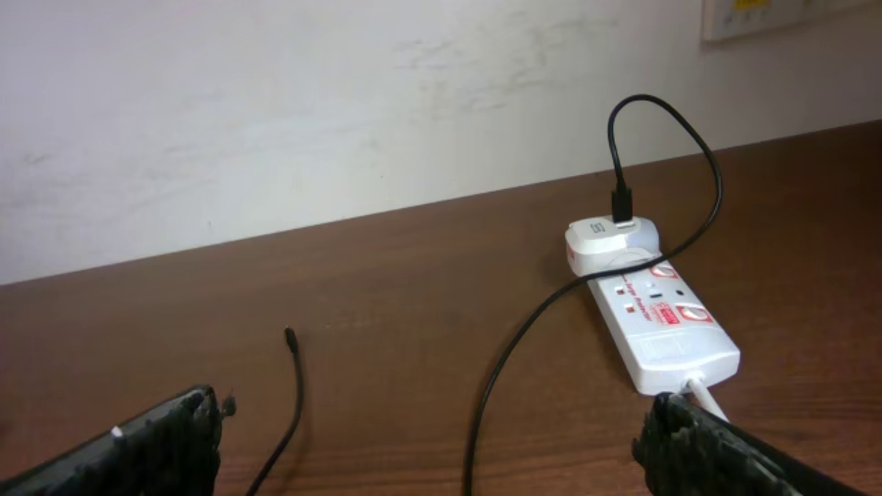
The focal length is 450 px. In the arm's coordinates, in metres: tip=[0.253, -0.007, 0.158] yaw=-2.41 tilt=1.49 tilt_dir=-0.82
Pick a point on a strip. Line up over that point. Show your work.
Strip: pixel (662, 331)
Going straight down, the gripper lands: below the picture
Gap right in the picture ≈ 0.123 m
Gap up in the picture ≈ 0.169 m
Picture right, in the arm's axes = (cos(yaw), sin(yaw)) = (cos(-2.41), sin(-2.41)) = (-0.744, -0.668)
Picture up, in the arm's axes = (-sin(yaw), cos(yaw)) = (0.668, -0.744)
Move = gap right × picture right + gap up × picture up = 0.123 × (-0.744, -0.668) + 0.169 × (0.668, -0.744) = (0.021, -0.208) m
Target = tip + move = (0.253, -0.007) + (0.021, -0.208) = (0.274, -0.215) m
Distance to move = √(0.021² + (-0.208)²) = 0.209 m
Already lined up (within 0.02 m)? 0.209 ≥ 0.02, so no
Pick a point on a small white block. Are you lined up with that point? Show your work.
Small white block: pixel (605, 241)
Going straight down, the gripper lands: below the picture
Gap right in the picture ≈ 0.109 m
Gap up in the picture ≈ 0.246 m
Picture right, in the arm's axes = (cos(yaw), sin(yaw)) = (cos(-2.41), sin(-2.41)) = (-0.744, -0.668)
Picture up, in the arm's axes = (-sin(yaw), cos(yaw)) = (0.668, -0.744)
Move = gap right × picture right + gap up × picture up = 0.109 × (-0.744, -0.668) + 0.246 × (0.668, -0.744) = (0.083, -0.256) m
Target = tip + move = (0.253, -0.007) + (0.083, -0.256) = (0.336, -0.263) m
Distance to move = √(0.083² + (-0.256)²) = 0.269 m
Lined up (within 0.02 m)? 0.269 ≥ 0.02, so no
